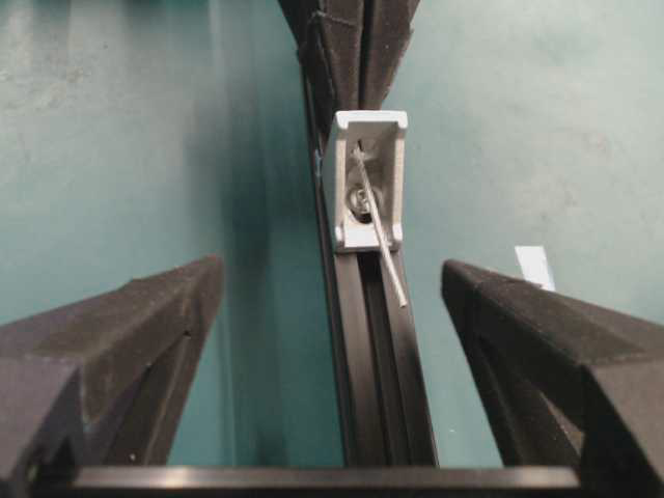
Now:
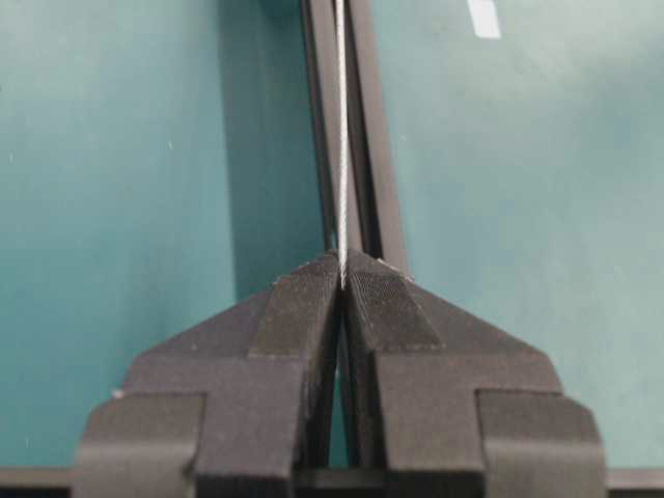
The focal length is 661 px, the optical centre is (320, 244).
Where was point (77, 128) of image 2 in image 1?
hidden
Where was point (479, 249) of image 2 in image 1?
out of view
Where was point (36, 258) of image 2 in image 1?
out of view
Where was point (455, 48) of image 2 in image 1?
hidden
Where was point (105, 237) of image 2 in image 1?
out of view
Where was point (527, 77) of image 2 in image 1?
hidden
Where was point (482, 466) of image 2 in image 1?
moved
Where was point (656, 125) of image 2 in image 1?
out of view
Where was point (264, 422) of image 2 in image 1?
moved
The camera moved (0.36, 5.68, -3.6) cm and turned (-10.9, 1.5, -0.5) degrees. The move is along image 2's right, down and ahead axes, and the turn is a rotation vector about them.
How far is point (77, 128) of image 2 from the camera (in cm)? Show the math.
Same point in image 1: hidden, so can't triangulate
Estimated depth ~ 22.1 cm
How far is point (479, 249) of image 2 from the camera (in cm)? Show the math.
Same point in image 1: out of view, so can't triangulate
Estimated depth ~ 23.1 cm
